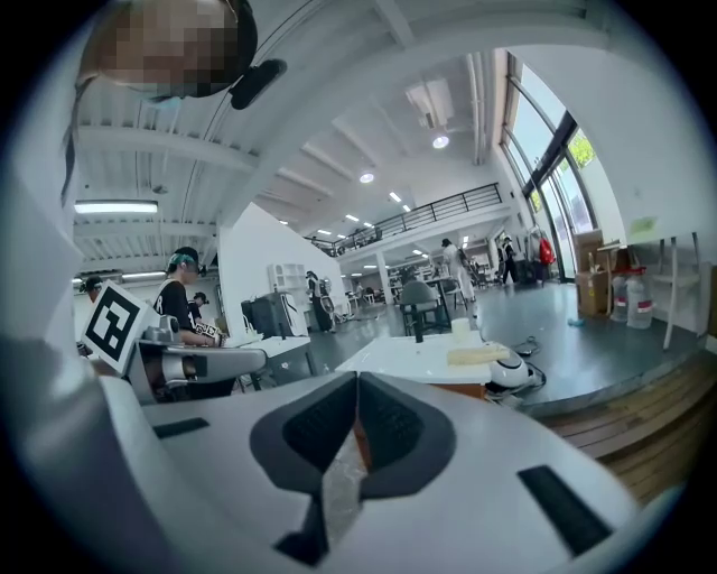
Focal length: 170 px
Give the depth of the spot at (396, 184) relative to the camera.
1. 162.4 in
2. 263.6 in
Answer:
2
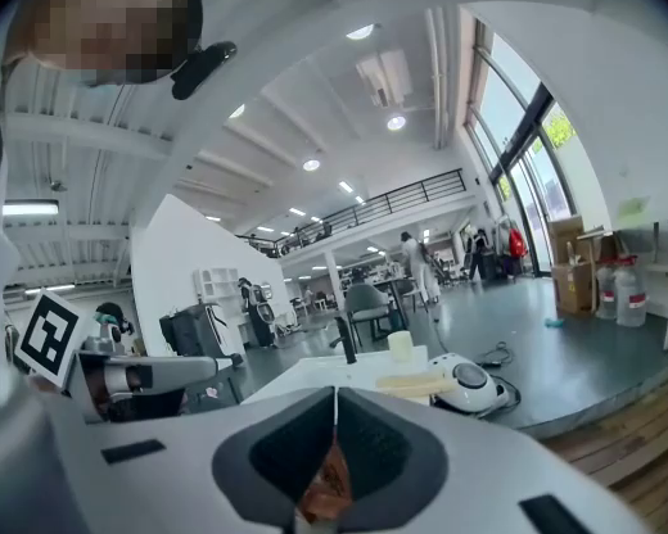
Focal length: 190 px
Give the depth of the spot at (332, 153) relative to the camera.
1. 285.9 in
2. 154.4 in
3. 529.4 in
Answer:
1
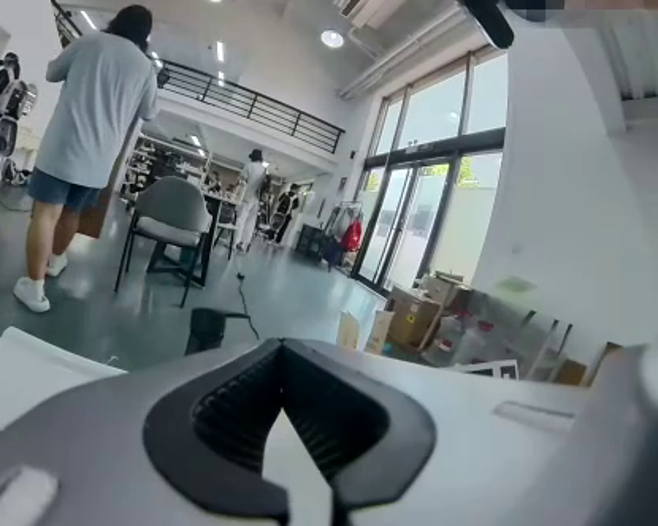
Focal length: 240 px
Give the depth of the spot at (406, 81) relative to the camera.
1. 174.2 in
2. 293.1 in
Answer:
1
